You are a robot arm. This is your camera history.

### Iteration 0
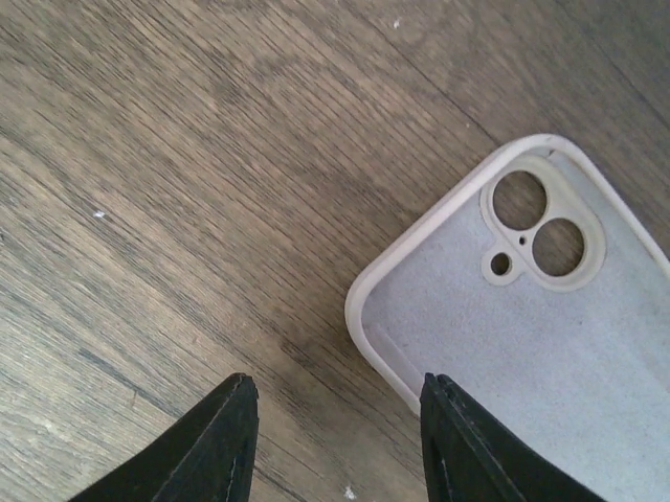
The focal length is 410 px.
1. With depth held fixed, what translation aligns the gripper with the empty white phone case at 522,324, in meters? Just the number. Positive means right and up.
(0.051, 0.005)

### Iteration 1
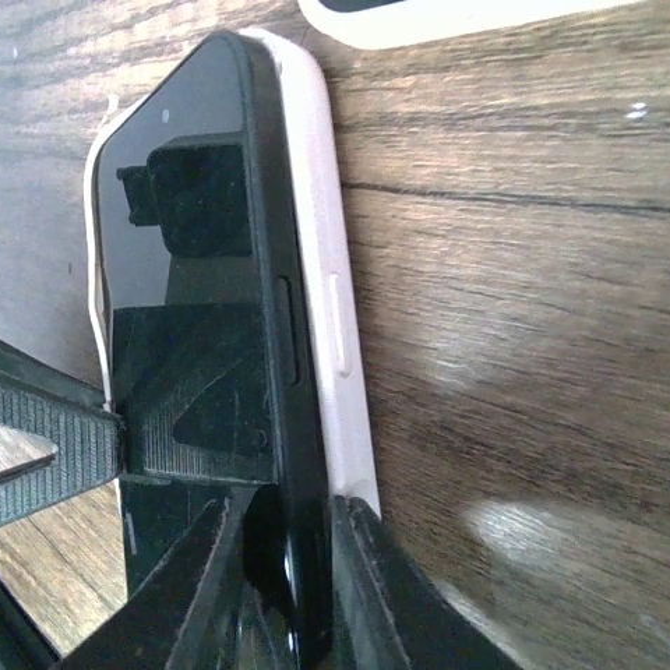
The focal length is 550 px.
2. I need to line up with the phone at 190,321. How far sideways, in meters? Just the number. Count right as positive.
-0.020
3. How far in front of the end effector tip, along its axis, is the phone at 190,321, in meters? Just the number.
0.029
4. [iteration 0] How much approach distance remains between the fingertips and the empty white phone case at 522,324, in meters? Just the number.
0.022
